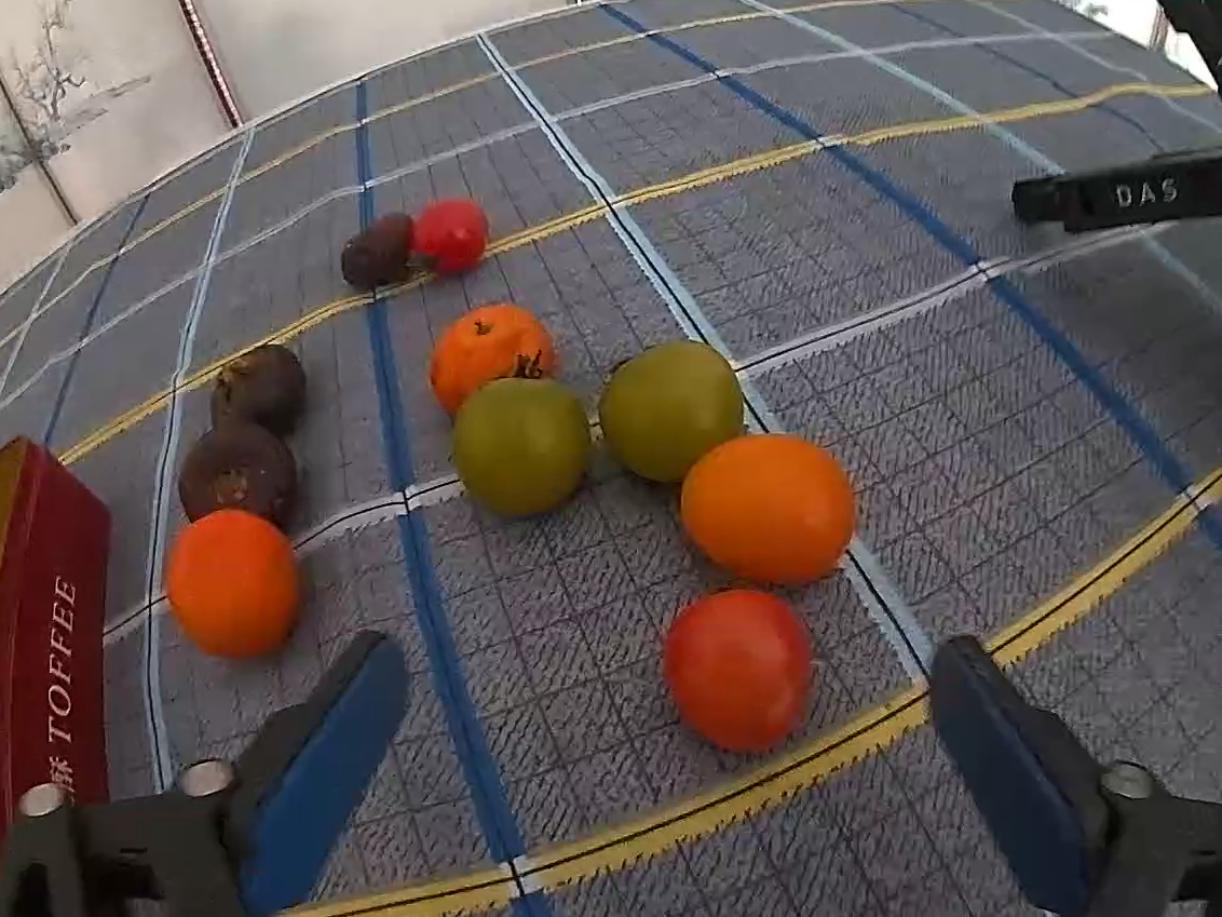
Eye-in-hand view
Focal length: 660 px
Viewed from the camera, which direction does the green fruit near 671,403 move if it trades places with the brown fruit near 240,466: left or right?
left

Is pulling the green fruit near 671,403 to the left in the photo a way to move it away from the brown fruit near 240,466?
no

